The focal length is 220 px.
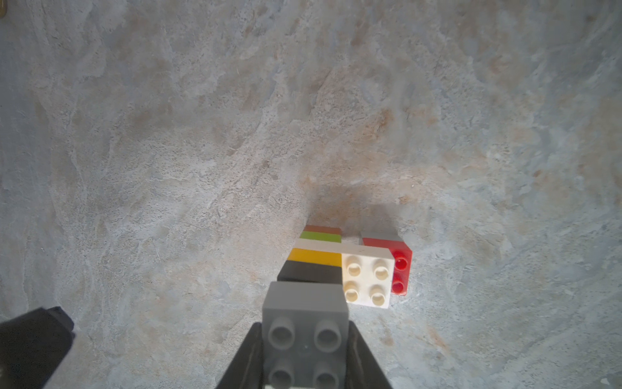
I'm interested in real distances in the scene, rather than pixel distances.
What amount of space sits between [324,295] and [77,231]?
1.038 ft

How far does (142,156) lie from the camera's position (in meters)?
0.22

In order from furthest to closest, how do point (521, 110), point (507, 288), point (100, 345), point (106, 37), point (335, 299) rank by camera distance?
1. point (100, 345)
2. point (106, 37)
3. point (507, 288)
4. point (521, 110)
5. point (335, 299)

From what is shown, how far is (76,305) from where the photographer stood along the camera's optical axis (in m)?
0.27

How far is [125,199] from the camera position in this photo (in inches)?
9.17

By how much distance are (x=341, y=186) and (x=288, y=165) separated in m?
0.05

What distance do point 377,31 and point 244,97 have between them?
0.386 feet

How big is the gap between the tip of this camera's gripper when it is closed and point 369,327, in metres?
0.14

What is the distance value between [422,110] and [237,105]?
0.507 ft

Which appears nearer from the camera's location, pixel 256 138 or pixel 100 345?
pixel 256 138

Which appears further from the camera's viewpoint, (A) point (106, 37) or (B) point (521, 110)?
(A) point (106, 37)

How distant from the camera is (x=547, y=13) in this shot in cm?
14.7

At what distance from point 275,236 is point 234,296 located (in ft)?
0.26

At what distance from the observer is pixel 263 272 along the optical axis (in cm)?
21.8

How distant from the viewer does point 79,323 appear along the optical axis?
10.97 inches

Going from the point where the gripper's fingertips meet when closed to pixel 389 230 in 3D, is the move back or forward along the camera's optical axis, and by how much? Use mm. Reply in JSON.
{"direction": "forward", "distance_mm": 94}

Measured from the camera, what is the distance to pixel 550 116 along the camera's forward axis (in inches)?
6.14

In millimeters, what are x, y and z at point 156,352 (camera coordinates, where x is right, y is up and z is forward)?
(-175, -164, 263)

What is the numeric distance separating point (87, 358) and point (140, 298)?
0.14 meters

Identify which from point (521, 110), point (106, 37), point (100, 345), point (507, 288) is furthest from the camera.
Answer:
point (100, 345)

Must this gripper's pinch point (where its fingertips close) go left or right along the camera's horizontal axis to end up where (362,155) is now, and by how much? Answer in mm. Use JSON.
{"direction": "right", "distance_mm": 50}

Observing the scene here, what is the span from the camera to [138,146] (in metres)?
0.22

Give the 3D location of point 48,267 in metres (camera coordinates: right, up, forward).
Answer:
(-0.315, -0.071, 0.271)

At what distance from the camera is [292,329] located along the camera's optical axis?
0.244ft

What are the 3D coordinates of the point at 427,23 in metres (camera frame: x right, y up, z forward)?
(0.093, 0.124, 0.160)

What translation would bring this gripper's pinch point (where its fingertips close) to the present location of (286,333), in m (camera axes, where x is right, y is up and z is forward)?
(-0.006, 0.009, -0.019)
